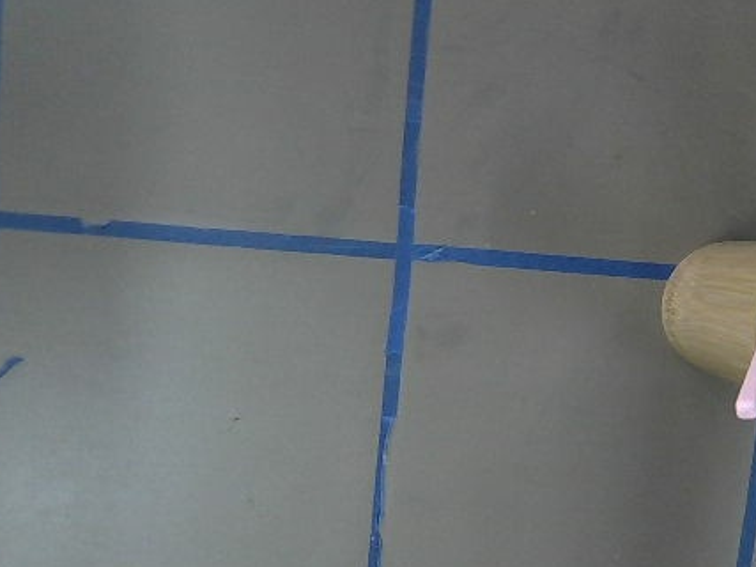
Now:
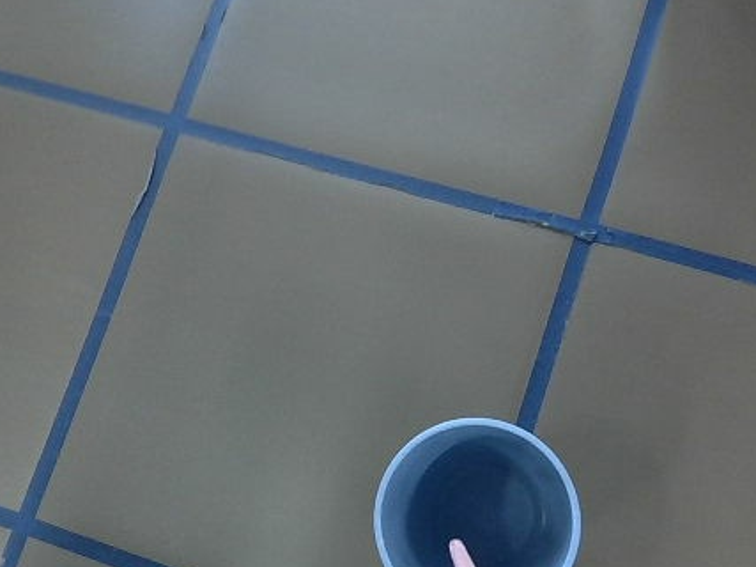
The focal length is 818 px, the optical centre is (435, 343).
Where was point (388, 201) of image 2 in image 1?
out of view
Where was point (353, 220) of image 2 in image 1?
out of view
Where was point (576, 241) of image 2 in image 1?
out of view
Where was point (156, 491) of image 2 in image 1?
out of view
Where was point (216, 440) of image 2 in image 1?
out of view
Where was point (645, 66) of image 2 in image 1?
out of view
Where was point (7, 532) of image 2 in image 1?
out of view
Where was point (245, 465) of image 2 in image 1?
out of view
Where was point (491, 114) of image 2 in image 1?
out of view
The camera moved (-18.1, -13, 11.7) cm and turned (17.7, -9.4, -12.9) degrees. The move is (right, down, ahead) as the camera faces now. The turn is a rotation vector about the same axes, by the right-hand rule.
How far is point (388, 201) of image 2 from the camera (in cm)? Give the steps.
Match in image 1: out of view, so can't triangulate
Depth by eye ≈ 44.8 cm
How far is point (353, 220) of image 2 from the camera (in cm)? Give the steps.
Match in image 1: out of view, so can't triangulate
Depth by eye ≈ 44.9 cm
